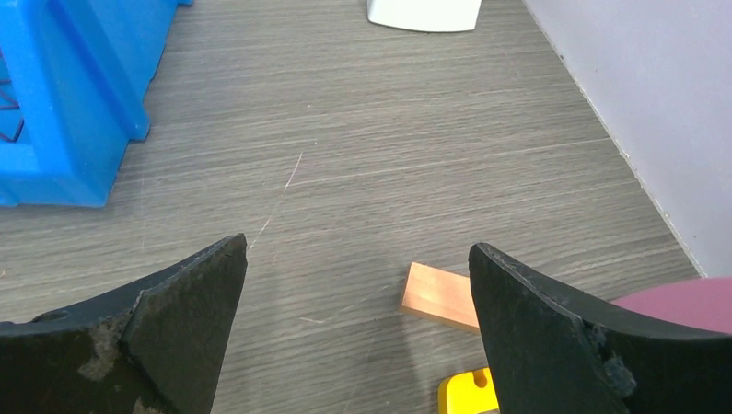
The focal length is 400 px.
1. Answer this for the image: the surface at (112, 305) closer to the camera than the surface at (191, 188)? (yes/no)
Yes.
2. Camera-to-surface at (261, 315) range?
It's 20.6 centimeters away.
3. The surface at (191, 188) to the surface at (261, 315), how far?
Straight line: 8.9 centimeters.
